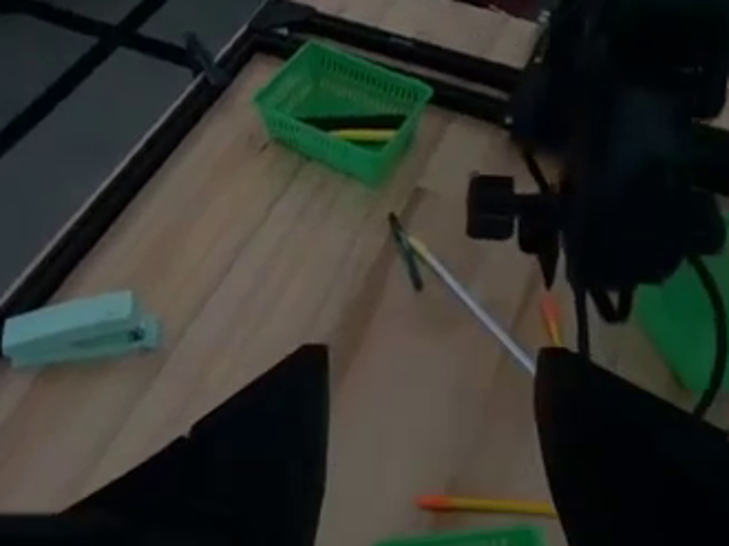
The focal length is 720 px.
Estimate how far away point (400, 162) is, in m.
0.739
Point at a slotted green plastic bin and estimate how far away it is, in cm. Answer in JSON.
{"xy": [325, 82], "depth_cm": 78.1}
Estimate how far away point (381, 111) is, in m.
0.765
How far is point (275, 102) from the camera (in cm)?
73.4
